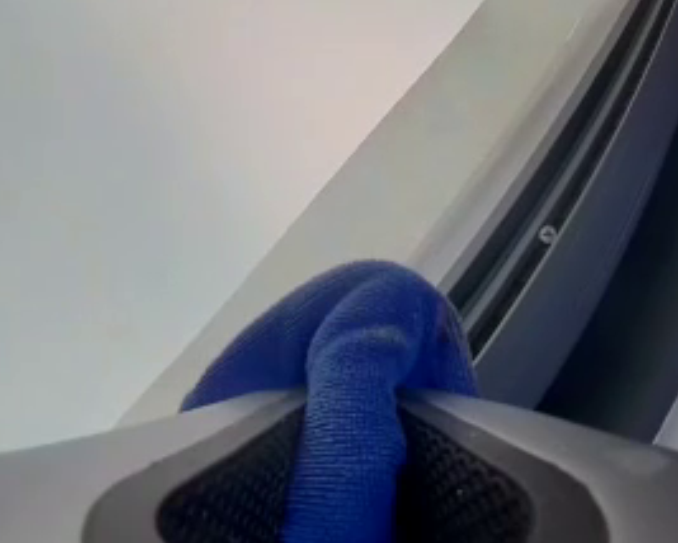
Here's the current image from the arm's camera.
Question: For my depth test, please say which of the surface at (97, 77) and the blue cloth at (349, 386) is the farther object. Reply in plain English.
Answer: Comparing the blue cloth at (349, 386) and the surface at (97, 77), the more distant object is the surface at (97, 77).

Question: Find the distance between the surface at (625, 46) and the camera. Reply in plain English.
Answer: The depth of the surface at (625, 46) is 17.5 centimetres.

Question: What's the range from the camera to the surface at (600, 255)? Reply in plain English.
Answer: The camera is separated from the surface at (600, 255) by 12.7 centimetres.

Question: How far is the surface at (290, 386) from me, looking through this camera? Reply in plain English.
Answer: From the viewpoint of this photo, the surface at (290, 386) is 11.4 centimetres away.

